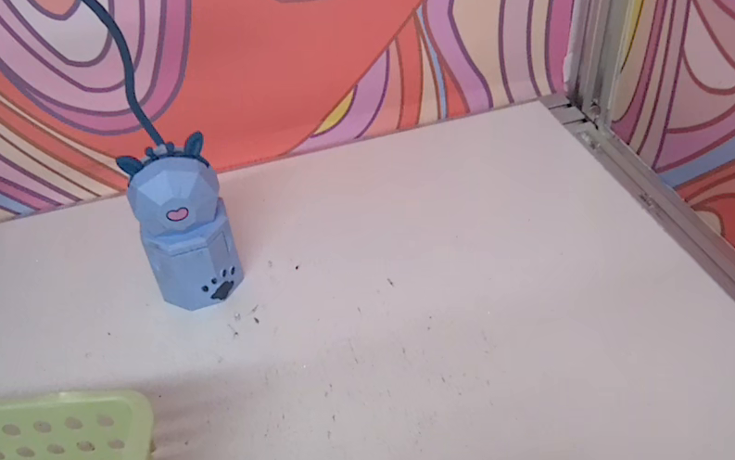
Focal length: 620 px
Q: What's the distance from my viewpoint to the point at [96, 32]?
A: 54.0 cm
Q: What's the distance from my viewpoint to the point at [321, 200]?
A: 54.5 cm
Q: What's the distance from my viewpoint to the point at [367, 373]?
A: 39.3 cm
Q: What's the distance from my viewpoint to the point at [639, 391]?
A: 37.0 cm
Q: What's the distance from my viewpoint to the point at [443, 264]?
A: 46.9 cm
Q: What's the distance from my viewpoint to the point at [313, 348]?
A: 41.3 cm
